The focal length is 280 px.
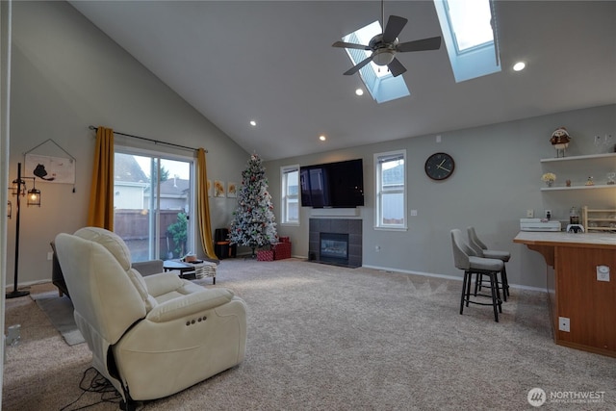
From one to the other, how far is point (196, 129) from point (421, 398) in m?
6.64

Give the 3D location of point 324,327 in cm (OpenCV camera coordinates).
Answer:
(17, 123, 286)

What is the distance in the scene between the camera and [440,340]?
2.59 metres

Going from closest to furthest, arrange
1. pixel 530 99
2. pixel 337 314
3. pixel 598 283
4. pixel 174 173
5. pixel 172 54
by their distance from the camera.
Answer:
1. pixel 598 283
2. pixel 337 314
3. pixel 530 99
4. pixel 172 54
5. pixel 174 173

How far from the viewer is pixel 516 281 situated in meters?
4.37

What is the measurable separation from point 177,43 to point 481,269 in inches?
225

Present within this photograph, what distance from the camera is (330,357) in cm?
227

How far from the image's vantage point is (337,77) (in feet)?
15.0

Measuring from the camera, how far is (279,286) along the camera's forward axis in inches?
175

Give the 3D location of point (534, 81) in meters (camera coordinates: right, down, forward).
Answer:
(2.99, -1.64, 3.76)

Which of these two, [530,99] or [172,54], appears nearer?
[530,99]

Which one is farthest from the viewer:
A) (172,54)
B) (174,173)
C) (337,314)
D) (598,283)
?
(174,173)

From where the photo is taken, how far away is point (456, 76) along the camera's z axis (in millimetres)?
4062

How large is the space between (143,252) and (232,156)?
3097mm

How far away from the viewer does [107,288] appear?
1.50m

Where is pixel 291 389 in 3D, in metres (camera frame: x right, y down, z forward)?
(-0.11, 1.21, 1.87)

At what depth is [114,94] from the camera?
5.34 metres

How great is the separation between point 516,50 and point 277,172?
5529 mm

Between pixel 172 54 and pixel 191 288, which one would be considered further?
pixel 172 54

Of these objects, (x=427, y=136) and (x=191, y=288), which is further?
(x=427, y=136)

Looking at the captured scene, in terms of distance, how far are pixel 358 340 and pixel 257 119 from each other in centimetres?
510

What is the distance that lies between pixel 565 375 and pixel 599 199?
10.0 feet

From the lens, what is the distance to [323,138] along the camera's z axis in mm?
6242
